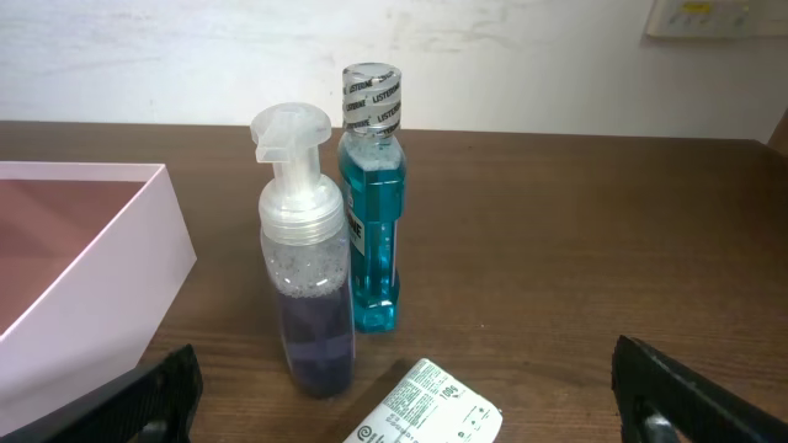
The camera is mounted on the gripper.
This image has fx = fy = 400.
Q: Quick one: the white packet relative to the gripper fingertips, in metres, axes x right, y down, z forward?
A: (0.022, 0.065, 0.112)
